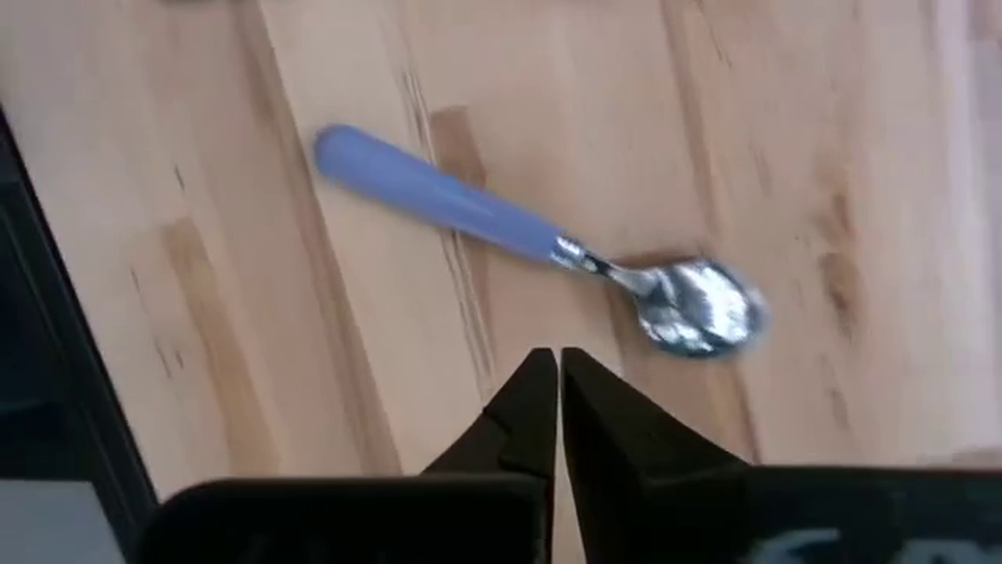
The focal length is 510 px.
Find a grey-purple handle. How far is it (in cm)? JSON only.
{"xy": [360, 162], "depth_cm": 16.4}
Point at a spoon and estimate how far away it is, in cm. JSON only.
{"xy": [700, 307], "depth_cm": 17.3}
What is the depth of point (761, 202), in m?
0.171
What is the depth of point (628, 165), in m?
0.169
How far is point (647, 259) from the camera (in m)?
0.174
